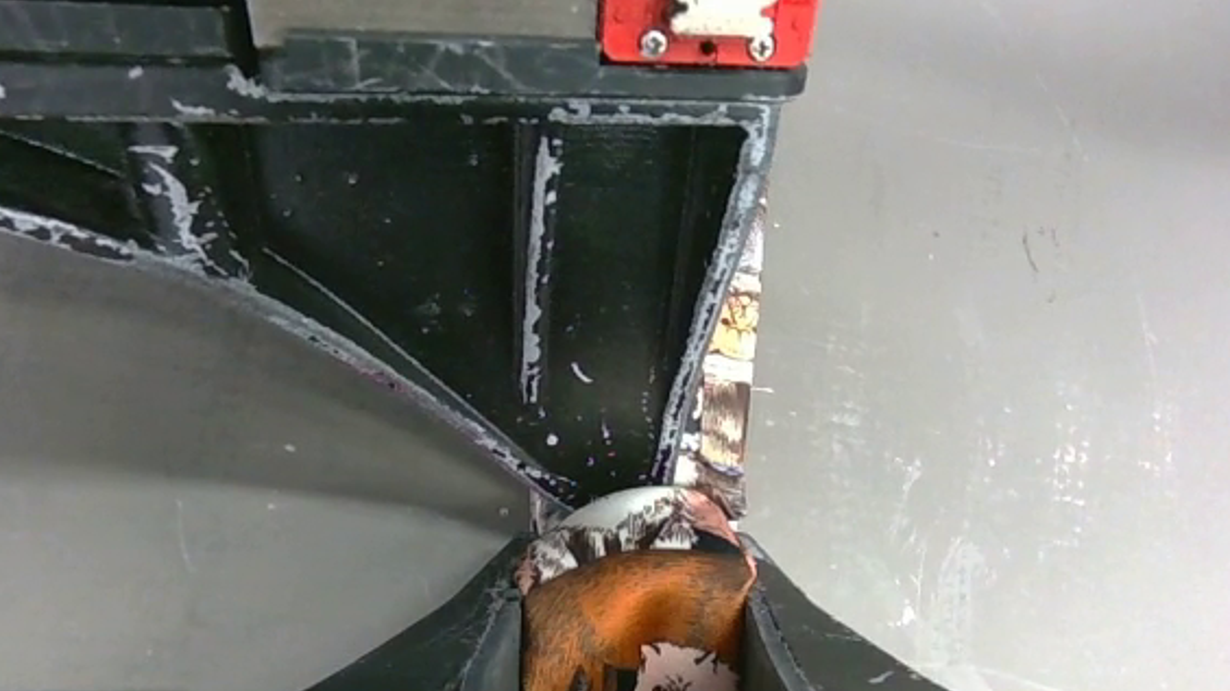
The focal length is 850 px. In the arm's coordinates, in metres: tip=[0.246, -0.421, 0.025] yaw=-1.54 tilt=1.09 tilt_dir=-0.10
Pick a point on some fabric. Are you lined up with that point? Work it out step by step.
Fabric: pixel (633, 587)
Spot straight below the gripper: (633, 555)
Offset right in the picture ~ -0.008 m
Offset up in the picture ~ -0.007 m
Picture right, in the arm's axes = (cos(yaw), sin(yaw)) = (cos(-1.54), sin(-1.54)) = (0.031, -1.000)
Picture up, in the arm's axes = (-sin(yaw), cos(yaw)) = (1.000, 0.031)
Move = offset right * picture right + offset up * picture up = -0.008 * (0.031, -1.000) + (-0.007) * (1.000, 0.031) = (-0.007, 0.008) m
Target = tip + move = (0.246, -0.421) + (-0.007, 0.008) = (0.239, -0.413) m
Distance to move = sqrt((-0.007)**2 + 0.008**2) = 0.011 m
Lined up (within 0.02 m)? 0.011 < 0.02, so yes
